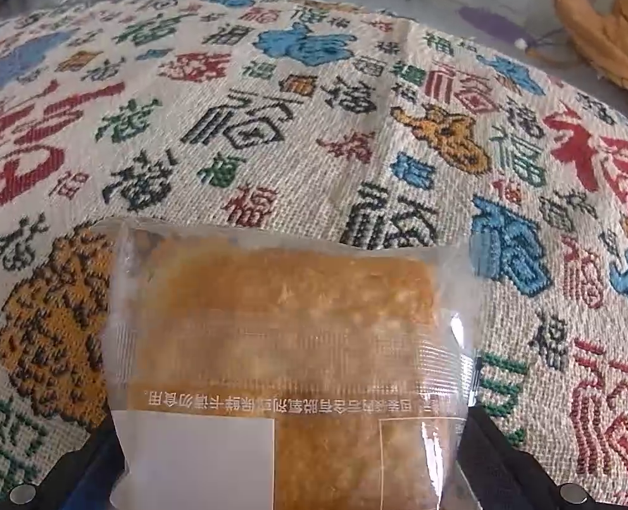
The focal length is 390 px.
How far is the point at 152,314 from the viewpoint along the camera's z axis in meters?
0.08

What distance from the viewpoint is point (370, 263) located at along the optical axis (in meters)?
0.09

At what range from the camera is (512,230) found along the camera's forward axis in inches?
6.63

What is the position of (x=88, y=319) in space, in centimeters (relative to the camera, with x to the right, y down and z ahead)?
(-8.3, 2.2, 12.6)

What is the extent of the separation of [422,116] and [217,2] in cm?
24.2

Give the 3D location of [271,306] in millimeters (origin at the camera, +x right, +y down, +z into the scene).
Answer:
(-9, 11, 81)

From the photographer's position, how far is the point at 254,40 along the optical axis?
25.5cm

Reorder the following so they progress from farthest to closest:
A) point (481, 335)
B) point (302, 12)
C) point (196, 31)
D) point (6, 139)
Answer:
point (302, 12), point (196, 31), point (6, 139), point (481, 335)

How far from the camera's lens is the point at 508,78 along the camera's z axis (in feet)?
0.88

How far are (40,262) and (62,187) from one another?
45 millimetres

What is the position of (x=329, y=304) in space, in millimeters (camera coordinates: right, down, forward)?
(3, 10, 83)

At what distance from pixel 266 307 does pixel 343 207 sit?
91 mm

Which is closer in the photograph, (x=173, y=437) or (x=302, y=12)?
(x=173, y=437)

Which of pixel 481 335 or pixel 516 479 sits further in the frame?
pixel 481 335

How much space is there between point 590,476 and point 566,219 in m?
0.13

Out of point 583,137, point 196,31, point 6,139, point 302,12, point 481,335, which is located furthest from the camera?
point 302,12

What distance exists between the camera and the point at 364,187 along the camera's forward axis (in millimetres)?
171

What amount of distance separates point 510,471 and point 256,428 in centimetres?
5.6

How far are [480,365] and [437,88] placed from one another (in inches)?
7.32

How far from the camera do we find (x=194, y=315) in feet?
0.26

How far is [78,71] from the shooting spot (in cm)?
23.3

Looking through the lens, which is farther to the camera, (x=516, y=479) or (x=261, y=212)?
(x=261, y=212)

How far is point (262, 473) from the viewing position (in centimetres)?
6.6
